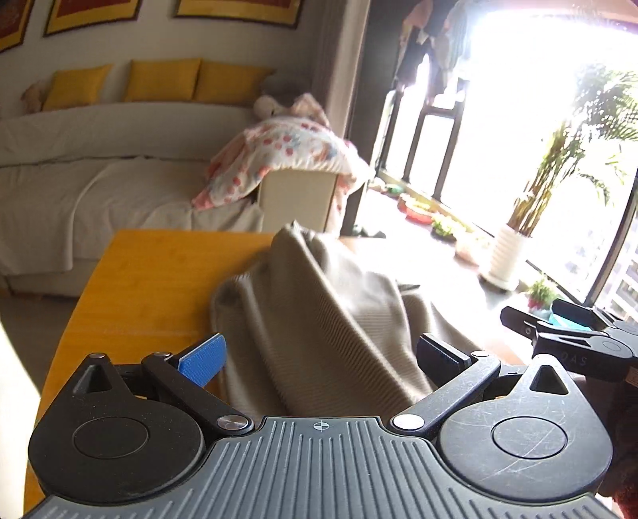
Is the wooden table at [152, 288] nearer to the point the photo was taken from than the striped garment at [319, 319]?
Nope
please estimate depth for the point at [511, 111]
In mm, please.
It's about 1917 millimetres away.
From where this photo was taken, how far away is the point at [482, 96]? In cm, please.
Its depth is about 221.3 centimetres.
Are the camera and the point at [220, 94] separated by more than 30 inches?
Yep
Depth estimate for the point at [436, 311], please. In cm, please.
The point at [436, 311] sits about 40.3 centimetres away.
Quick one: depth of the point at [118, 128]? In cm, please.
Looks like 112.8 centimetres.
